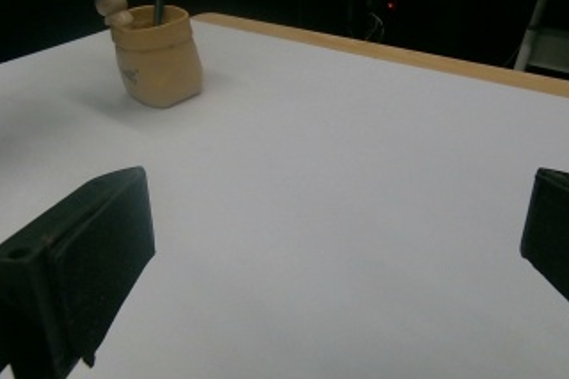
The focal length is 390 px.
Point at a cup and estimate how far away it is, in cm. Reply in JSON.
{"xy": [157, 50], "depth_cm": 33.6}
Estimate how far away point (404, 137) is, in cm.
31.0
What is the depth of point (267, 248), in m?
0.22
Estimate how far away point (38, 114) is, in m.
0.37
